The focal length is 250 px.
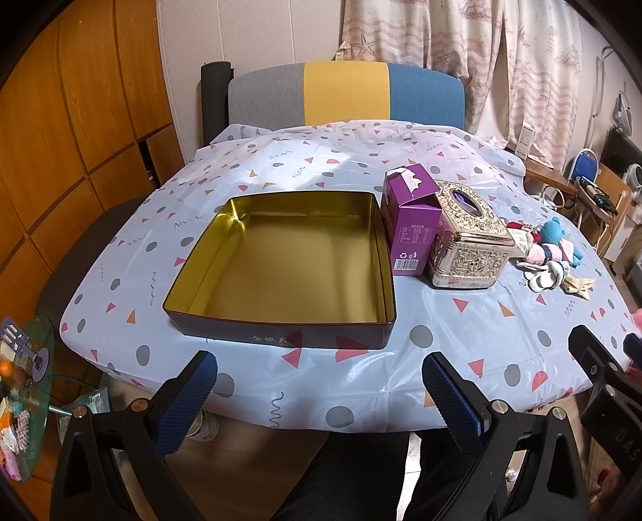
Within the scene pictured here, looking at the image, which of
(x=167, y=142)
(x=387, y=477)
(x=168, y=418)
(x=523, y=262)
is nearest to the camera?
(x=168, y=418)

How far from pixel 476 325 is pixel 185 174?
0.982 meters

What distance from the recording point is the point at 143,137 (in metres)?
0.929

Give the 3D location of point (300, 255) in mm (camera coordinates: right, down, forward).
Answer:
(-29, -39, 394)

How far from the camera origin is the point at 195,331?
0.944 ft

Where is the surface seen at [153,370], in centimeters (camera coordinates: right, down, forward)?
(-22.8, 12.5, 26.9)

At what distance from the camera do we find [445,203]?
0.313m

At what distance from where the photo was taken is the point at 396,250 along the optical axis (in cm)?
32.3

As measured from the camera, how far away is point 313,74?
0.824 m

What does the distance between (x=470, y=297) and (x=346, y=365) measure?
0.716 feet

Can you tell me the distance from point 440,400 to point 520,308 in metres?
0.349

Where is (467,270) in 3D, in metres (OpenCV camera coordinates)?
(0.210, -0.013, 0.305)

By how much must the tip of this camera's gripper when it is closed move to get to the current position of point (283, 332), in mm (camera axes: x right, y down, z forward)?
(-37, 20, 127)

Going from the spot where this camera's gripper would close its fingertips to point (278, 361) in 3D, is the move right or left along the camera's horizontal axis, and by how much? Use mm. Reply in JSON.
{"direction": "left", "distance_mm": 47}

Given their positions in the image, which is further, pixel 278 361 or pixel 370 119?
pixel 370 119

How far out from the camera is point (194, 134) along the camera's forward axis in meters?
1.242

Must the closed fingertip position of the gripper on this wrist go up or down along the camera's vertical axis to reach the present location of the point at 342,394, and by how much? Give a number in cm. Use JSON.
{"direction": "down", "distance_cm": 9.0}

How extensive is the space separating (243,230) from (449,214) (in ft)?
1.189

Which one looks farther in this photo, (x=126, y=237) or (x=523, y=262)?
(x=126, y=237)

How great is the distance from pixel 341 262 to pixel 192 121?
1.511 meters

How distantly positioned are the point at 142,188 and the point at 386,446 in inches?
57.91

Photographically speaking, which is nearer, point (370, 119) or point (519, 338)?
point (519, 338)

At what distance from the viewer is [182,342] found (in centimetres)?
29.5

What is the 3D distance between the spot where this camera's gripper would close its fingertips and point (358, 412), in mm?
163

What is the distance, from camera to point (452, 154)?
63.5 cm

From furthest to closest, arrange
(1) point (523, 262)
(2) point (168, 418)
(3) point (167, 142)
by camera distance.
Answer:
(3) point (167, 142), (1) point (523, 262), (2) point (168, 418)

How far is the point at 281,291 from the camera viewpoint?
346mm
